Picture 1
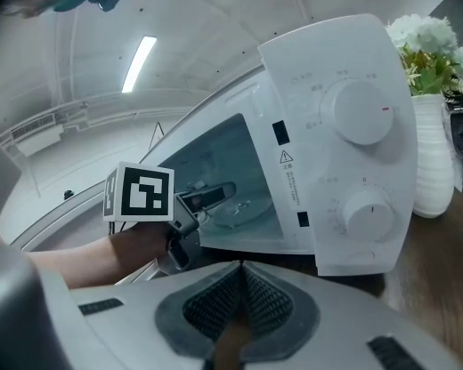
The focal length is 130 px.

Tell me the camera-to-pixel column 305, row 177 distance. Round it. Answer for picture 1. 10 centimeters
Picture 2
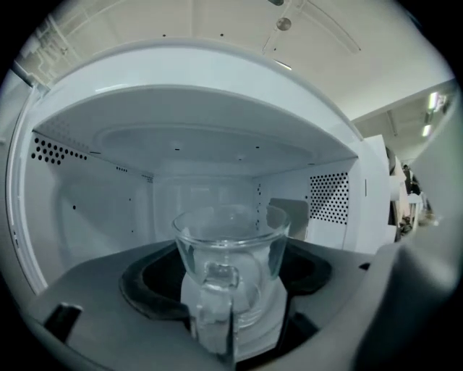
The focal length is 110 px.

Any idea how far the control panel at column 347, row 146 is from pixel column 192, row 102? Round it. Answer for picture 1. 501 centimeters
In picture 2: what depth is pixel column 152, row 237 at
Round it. 22 centimeters
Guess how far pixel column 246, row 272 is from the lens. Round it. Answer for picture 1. 9 centimeters
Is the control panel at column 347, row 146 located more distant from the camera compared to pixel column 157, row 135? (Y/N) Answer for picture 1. N
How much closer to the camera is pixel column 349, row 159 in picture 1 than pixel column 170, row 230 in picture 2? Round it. 18 centimeters
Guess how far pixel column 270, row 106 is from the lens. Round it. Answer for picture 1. 12 centimeters
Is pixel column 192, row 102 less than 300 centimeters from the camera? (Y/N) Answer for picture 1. N
